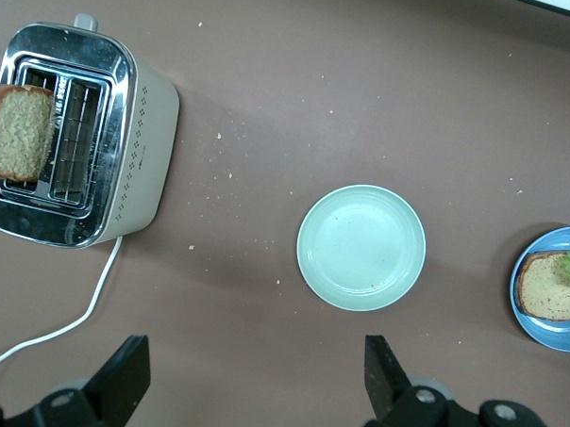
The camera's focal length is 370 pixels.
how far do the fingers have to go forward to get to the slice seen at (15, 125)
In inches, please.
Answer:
~9.2 inches.
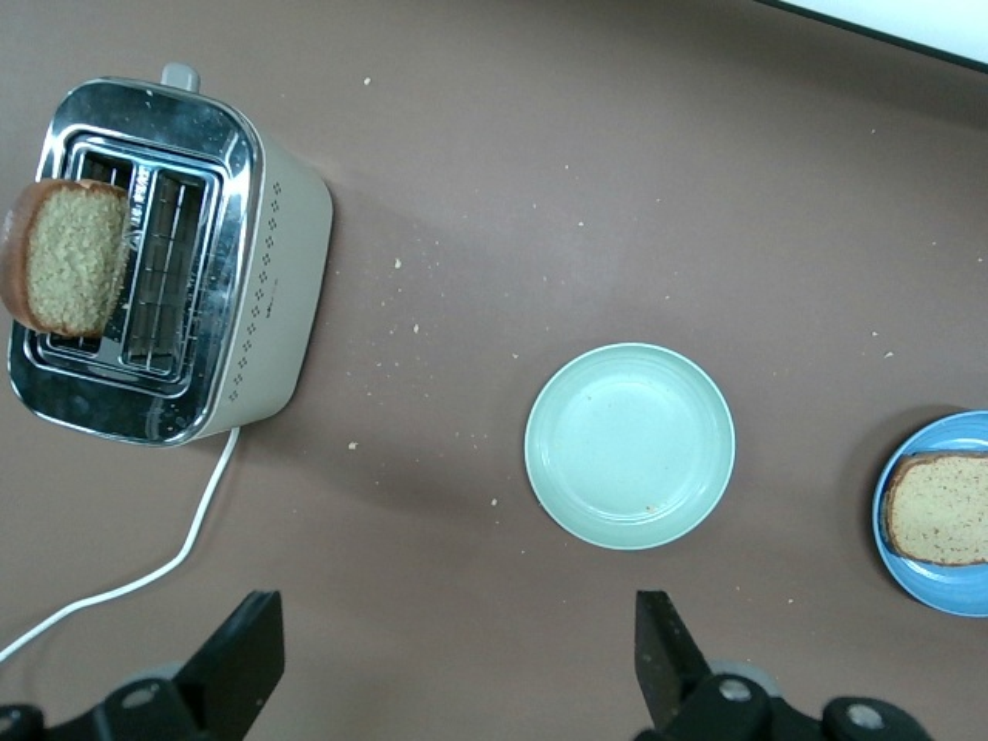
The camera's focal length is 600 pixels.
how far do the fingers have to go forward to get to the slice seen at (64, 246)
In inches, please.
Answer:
~9.2 inches.
